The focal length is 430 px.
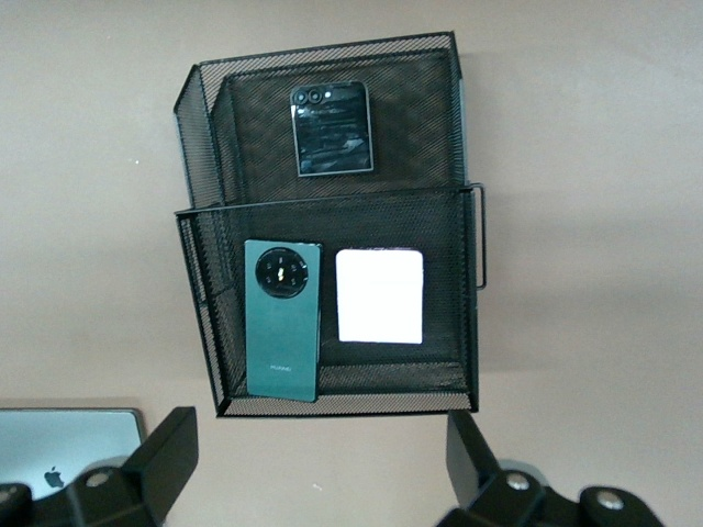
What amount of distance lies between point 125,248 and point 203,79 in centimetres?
25.1

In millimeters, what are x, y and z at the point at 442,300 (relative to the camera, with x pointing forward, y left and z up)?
(504, -104, -42)

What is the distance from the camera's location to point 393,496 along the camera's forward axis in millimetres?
587

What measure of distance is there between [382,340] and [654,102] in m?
0.37

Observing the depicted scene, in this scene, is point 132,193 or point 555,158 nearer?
point 555,158

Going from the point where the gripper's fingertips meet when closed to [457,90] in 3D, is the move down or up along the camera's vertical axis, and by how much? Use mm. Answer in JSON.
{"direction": "up", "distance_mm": 204}

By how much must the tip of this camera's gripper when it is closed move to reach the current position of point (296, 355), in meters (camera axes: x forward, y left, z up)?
(0.231, 0.043, -0.024)

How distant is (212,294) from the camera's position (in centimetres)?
40.9

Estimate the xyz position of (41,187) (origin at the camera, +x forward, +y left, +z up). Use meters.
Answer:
(0.531, 0.395, 0.099)

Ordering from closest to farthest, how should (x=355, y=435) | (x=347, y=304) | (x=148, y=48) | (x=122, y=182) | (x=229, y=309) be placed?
(x=347, y=304) < (x=229, y=309) < (x=148, y=48) < (x=122, y=182) < (x=355, y=435)

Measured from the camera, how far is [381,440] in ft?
1.86

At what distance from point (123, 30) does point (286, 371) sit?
421 mm

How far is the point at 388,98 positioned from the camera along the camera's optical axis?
0.46 meters

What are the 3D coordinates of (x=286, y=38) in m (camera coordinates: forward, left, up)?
(0.459, 0.074, 0.246)

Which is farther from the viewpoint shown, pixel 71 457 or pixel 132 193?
pixel 71 457

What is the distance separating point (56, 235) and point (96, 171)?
105 millimetres

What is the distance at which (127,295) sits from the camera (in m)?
0.56

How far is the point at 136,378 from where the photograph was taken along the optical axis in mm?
587

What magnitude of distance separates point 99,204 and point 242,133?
21.0 centimetres

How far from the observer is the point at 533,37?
0.43 meters

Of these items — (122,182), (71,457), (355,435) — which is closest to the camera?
(122,182)

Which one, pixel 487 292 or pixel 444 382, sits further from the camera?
pixel 487 292

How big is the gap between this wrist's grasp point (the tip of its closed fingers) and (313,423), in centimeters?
43.9

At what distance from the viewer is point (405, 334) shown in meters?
0.37

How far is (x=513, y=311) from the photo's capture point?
505mm

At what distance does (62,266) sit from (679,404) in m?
0.80

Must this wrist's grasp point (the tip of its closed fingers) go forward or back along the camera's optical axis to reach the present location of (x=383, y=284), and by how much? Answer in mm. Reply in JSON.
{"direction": "forward", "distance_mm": 202}
